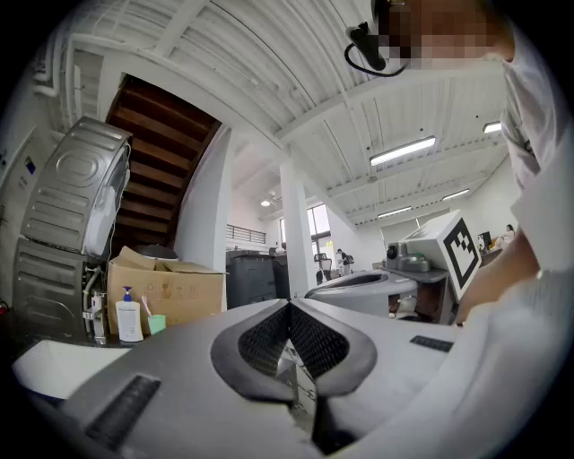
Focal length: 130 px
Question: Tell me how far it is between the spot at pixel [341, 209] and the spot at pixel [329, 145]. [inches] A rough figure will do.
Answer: 95 inches.

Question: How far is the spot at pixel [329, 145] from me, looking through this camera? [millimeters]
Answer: 2001 millimeters.

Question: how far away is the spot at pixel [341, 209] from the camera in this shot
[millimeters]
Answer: 4074 millimeters.

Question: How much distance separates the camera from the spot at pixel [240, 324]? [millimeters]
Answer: 63 millimeters.

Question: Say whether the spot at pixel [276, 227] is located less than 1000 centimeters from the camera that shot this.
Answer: Yes.

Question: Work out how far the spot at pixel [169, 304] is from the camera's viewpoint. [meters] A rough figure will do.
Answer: 0.42 meters.

